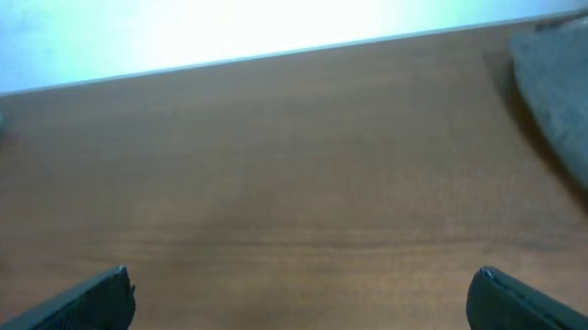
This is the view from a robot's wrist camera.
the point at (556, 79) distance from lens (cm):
38
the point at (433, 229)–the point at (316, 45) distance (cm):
42
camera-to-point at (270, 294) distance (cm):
31
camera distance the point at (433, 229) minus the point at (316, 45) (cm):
-31
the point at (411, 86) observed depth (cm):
49
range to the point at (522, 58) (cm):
42
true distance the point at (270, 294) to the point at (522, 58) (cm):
40
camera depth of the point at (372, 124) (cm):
45
